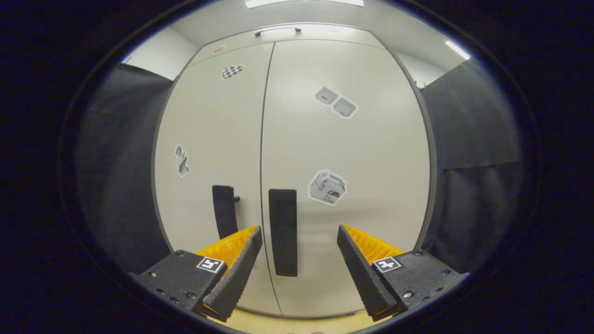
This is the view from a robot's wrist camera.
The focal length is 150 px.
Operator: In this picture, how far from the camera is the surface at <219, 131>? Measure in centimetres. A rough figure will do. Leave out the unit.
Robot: 20
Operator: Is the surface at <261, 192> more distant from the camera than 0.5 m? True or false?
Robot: false
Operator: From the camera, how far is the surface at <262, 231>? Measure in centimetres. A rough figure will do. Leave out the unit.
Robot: 19
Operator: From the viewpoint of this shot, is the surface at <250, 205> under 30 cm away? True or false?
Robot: true
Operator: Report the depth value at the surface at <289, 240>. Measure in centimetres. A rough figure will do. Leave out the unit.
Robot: 16
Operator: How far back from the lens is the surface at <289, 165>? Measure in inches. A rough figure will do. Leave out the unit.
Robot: 7
